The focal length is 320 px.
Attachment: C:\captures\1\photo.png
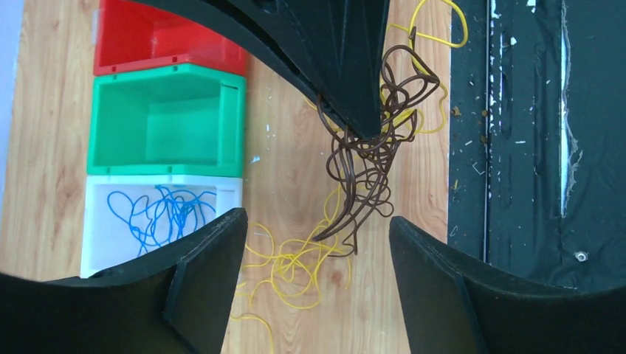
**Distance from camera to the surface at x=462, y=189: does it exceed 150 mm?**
yes

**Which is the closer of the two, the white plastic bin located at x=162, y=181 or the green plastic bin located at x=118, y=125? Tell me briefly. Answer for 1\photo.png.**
Should be the white plastic bin.

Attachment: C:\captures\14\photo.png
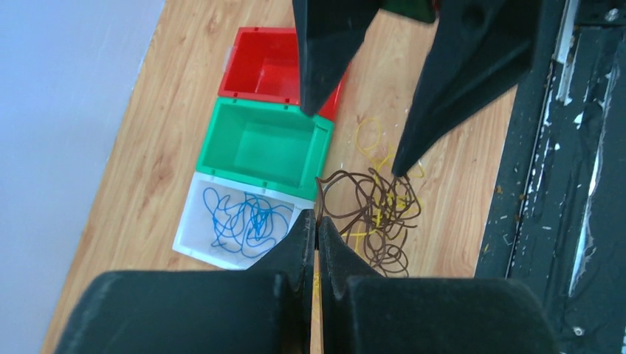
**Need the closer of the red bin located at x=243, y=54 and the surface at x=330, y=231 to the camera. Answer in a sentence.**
The surface at x=330, y=231 is closer.

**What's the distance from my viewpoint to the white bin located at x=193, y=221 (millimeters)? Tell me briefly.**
About 482 mm.

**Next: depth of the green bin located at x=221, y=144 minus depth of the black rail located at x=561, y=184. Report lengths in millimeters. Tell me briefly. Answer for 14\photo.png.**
Close to 117 mm.

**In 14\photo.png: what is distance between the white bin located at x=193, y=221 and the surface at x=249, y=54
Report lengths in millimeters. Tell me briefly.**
About 285 mm.

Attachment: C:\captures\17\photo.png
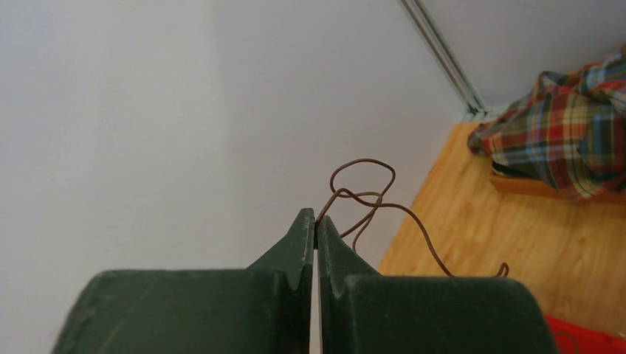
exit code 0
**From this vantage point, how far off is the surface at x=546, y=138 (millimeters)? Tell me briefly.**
Somewhere near 445 mm.

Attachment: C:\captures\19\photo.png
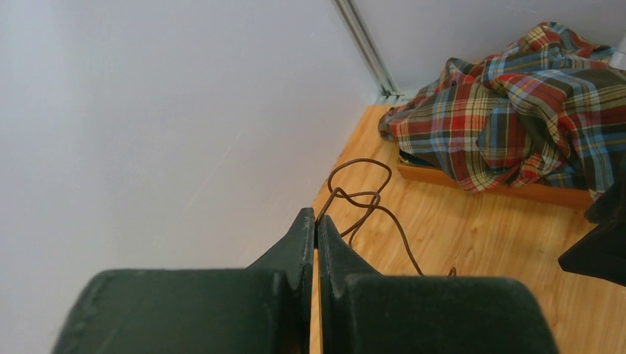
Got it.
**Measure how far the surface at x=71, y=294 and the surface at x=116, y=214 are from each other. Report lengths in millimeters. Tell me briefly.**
Roughly 115 mm in a straight line.

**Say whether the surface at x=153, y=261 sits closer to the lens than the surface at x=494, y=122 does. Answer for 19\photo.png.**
no

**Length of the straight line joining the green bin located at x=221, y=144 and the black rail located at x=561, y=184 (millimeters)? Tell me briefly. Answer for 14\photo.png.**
Best guess: 477 mm.

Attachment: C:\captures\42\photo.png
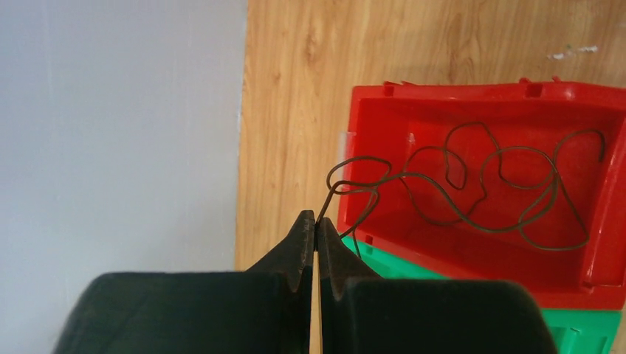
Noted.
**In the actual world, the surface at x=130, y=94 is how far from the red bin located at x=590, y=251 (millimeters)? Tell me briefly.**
469 mm or so.

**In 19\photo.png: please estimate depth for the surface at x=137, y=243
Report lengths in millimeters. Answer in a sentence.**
I'd say 462 mm.

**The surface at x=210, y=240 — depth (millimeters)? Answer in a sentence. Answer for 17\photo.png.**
The depth is 516 mm.

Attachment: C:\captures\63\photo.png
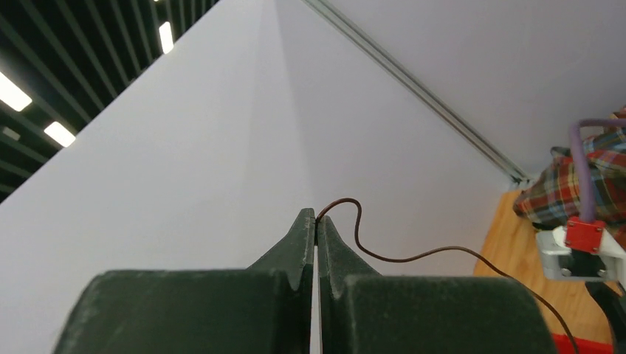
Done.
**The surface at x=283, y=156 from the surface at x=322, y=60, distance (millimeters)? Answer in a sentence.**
That's roughly 287 mm.

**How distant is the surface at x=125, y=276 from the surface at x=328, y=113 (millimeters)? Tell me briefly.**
Estimated: 791 mm.

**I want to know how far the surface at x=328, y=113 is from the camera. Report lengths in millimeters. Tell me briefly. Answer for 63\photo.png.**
About 804 mm from the camera.

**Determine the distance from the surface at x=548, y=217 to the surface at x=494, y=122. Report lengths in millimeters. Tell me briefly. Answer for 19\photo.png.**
approx 166 mm

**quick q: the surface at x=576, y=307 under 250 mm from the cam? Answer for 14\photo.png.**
no

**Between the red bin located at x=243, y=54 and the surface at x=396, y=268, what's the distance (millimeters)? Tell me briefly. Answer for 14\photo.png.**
roughly 407 mm

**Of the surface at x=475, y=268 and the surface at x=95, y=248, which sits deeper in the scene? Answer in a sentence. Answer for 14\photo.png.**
The surface at x=95, y=248 is deeper.

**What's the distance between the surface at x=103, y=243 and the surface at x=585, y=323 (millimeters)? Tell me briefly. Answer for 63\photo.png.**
Roughly 880 mm in a straight line.

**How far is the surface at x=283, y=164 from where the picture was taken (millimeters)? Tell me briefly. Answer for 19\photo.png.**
631 mm or so.

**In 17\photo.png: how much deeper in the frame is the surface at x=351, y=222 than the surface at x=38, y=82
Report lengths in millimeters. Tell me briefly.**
by 258 mm

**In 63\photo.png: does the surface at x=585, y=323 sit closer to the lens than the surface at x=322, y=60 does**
yes

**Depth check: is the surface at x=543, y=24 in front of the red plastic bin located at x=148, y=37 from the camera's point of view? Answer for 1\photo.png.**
yes

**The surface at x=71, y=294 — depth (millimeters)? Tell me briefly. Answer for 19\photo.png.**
Roughly 412 mm.

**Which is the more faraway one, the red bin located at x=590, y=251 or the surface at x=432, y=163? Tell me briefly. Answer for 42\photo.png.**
Farther: the surface at x=432, y=163

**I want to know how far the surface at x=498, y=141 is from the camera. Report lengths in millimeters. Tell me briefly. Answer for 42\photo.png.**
245 mm or so.

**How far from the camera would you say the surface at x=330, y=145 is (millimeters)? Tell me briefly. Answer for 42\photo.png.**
375 mm, roughly.

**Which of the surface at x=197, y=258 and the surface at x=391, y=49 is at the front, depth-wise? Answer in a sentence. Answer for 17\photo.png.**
The surface at x=197, y=258 is closer.

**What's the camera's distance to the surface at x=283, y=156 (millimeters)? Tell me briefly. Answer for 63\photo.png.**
Somewhere near 743 mm.

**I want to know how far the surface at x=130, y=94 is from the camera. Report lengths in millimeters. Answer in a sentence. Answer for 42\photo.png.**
It's 395 mm away.

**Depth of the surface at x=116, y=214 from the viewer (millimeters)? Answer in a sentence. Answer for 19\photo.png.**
The surface at x=116, y=214 sits about 437 mm away.

